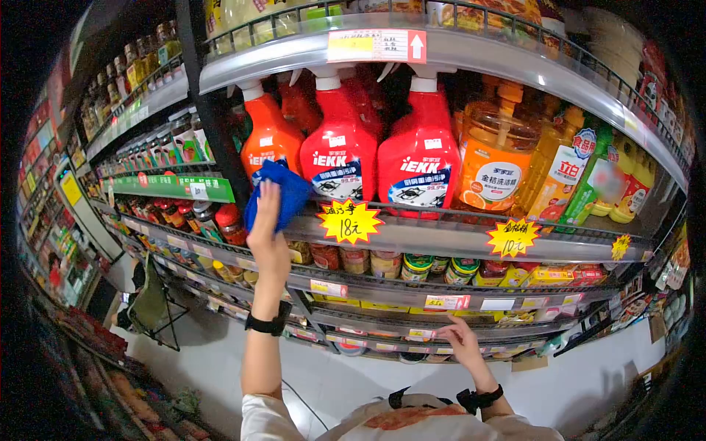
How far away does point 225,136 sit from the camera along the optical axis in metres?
0.306

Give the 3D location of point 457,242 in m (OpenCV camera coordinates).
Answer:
(0.166, 0.041, 0.358)

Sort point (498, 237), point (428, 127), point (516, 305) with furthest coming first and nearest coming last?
point (516, 305) → point (498, 237) → point (428, 127)

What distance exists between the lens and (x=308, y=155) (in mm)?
319

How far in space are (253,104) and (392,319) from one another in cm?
69.6

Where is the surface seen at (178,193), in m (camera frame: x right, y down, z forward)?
(-0.405, -0.057, 0.381)

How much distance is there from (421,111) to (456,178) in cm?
11.1

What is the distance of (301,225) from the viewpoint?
379 millimetres

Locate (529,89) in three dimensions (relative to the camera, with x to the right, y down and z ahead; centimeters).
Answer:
(23.8, -18.2, 21.0)

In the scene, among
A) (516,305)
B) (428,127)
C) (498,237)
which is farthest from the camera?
(516,305)

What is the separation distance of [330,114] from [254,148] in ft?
0.444

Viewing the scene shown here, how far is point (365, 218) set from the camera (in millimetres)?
354

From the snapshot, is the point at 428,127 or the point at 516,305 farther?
the point at 516,305

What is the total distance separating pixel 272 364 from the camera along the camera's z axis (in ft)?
0.991

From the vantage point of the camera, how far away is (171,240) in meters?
0.586

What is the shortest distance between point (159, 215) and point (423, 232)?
858 mm

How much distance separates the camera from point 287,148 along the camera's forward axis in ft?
1.052

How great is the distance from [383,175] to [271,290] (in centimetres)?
23.9

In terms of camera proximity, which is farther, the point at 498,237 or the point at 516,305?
the point at 516,305

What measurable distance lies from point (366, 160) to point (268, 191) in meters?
0.157

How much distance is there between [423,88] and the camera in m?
0.235

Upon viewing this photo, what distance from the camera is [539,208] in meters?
0.281
